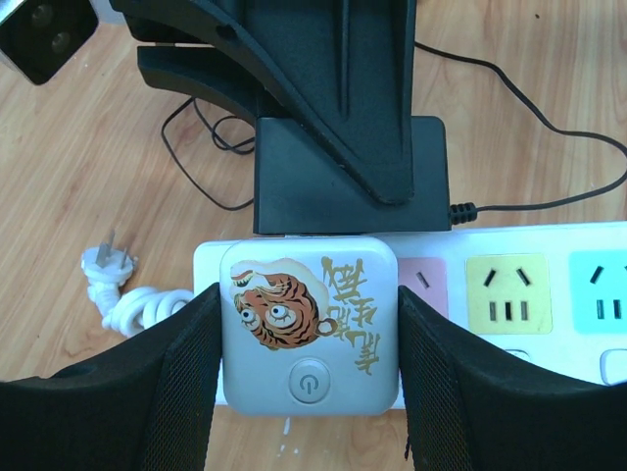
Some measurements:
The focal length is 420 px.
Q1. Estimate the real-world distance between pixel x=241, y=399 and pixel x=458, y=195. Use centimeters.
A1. 18.3 centimeters

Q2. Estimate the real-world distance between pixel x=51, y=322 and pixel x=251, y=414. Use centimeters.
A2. 23.0 centimeters

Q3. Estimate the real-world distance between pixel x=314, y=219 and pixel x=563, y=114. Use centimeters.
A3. 19.9 centimeters

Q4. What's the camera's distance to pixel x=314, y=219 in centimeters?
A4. 15.5 centimeters

